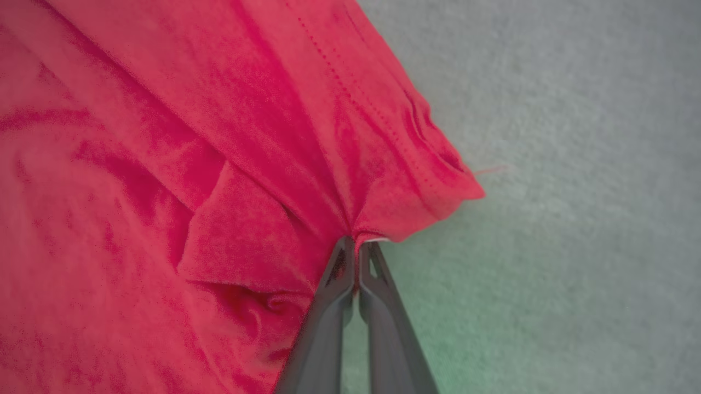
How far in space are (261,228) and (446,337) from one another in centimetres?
8.3

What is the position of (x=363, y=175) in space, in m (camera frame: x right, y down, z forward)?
(0.005, -0.007, 0.097)

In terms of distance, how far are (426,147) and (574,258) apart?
7.6cm

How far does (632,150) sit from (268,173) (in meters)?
0.144

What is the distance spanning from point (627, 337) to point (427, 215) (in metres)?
0.099

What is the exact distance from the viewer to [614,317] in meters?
0.103

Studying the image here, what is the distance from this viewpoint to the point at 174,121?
99mm

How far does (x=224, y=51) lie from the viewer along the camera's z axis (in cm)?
9.8

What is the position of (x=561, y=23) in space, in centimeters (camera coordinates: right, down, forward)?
(8.7, -7.1, 10.6)

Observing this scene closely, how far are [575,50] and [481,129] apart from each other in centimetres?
5.1

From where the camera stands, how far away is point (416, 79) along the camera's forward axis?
10.9 cm

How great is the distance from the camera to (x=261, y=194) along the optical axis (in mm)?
98

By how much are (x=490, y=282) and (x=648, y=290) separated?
66mm

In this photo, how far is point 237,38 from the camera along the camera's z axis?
3.88 inches

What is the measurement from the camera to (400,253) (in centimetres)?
10.7

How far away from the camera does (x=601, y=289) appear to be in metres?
0.104

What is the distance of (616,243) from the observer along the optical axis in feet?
0.341

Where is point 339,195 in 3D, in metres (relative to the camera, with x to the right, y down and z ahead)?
(-0.003, 0.000, 0.099)
